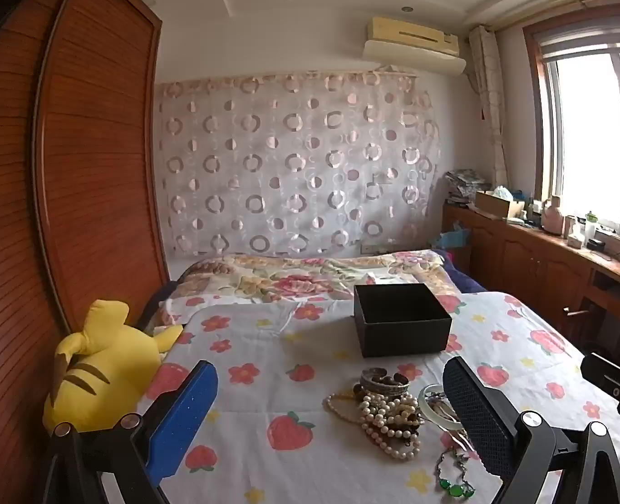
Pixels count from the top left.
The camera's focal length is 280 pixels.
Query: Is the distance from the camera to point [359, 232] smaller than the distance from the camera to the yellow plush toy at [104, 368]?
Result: No.
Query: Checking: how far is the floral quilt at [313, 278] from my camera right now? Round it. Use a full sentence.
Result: From where the picture was taken, the floral quilt at [313, 278] is about 134 cm away.
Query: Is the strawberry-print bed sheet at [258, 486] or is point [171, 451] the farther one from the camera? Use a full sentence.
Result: Of the strawberry-print bed sheet at [258, 486] and point [171, 451], the one farther from the camera is the strawberry-print bed sheet at [258, 486].
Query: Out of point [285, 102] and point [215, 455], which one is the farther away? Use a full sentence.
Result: Checking point [285, 102] against point [215, 455], the farther from the camera turns out to be point [285, 102].
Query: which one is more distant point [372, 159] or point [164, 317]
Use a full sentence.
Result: Given point [372, 159] and point [164, 317], the farther one from the lens is point [372, 159].
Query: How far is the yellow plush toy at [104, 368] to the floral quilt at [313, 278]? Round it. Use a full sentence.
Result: distance from the yellow plush toy at [104, 368] to the floral quilt at [313, 278] is roughly 101 cm
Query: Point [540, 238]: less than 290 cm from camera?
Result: Yes.
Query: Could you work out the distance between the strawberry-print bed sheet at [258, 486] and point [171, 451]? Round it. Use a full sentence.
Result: From the strawberry-print bed sheet at [258, 486] to point [171, 451] it is 19 cm.
